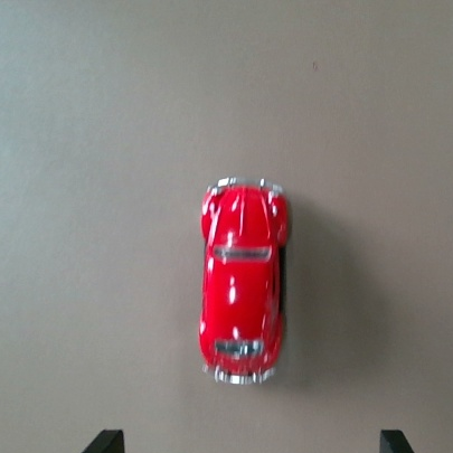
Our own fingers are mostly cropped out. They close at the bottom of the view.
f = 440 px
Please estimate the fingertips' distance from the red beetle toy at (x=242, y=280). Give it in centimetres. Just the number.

7.4

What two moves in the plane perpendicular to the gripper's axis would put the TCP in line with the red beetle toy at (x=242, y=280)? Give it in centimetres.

0.8 to the left; 5.5 up

